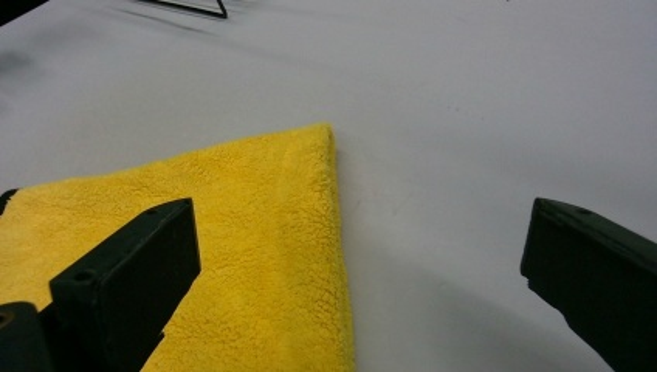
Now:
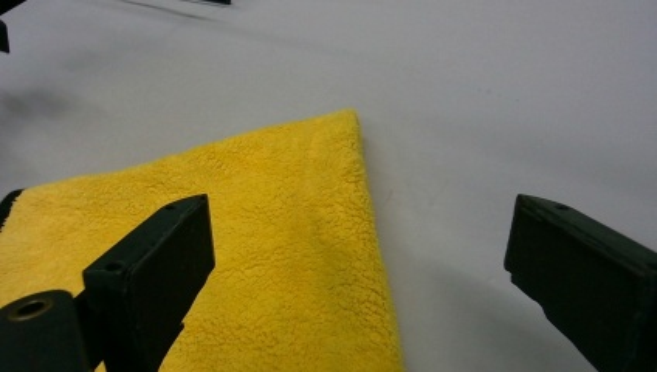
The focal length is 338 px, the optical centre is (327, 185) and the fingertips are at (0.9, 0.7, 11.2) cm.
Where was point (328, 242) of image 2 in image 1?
[291, 245]
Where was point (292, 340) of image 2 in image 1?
[252, 334]
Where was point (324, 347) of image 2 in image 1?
[280, 342]
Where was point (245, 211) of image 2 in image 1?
[221, 215]
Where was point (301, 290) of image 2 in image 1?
[264, 289]
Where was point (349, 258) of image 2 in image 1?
[308, 260]
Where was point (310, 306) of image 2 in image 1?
[272, 303]
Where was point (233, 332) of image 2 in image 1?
[200, 326]
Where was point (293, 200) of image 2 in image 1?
[265, 206]
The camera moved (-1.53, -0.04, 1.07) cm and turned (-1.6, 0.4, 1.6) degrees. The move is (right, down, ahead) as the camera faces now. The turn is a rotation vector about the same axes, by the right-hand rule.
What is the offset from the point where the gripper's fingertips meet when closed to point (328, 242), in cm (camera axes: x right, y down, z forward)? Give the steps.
In image 1: (291, 245)
Lens distortion: small
Corrected for the turn = (291, 245) rotated by (1.6, -0.4, -1.6) degrees = (290, 236)
Shift in x = 290 − 328 = -38 px
Pixels from centre = 290 − 327 = -37 px
Depth = (focal length × move right − pixels from centre × move ahead) ÷ shift = (338 × (-1.53) − (-37) × 1.07) ÷ (-38) = (-517.14 − (-39.59)) ÷ (-38) = -477.55 ÷ (-38) = 12.6 cm
Right of the camera = (x − centre x) × depth ÷ focal length = (328 − 327) × 12.6 ÷ 338 = 0.0 cm
Down from the camera = (y − centre y) × depth ÷ focal length = (242 − 185) × 12.6 ÷ 338 = 2.1 cm
Offset = (right, down, depth) − fingertips = (0.0, 2.1, 12.6) − (0.9, 0.7, 11.2) = (-0.9, 1.4, 1.4) cm
Between the fingers? no
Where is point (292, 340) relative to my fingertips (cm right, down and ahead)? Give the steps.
In image 1: (252, 334)
Lens distortion: small
Corrected for the turn = (252, 334) rotated by (1.6, -0.4, -1.6) degrees = (254, 325)
Shift in x = 254 − 292 = -38 px
Pixels from centre = 254 − 327 = -73 px
Depth = (focal length × move right − pixels from centre × move ahead) ÷ shift = (338 × (-1.53) − (-73) × 1.07) ÷ (-38) = (-517.14 − (-78.11)) ÷ (-38) = -439.03 ÷ (-38) = 11.6 cm
Right of the camera = (x − centre x) × depth ÷ focal length = (292 − 327) × 11.6 ÷ 338 = -1.2 cm
Down from the camera = (y − centre y) × depth ÷ focal length = (340 − 185) × 11.6 ÷ 338 = 5.3 cm
Offset = (right, down, depth) − fingertips = (-1.2, 5.3, 11.6) − (0.9, 0.7, 11.2) = (-2.1, 4.6, 0.4) cm
Between the fingers? no
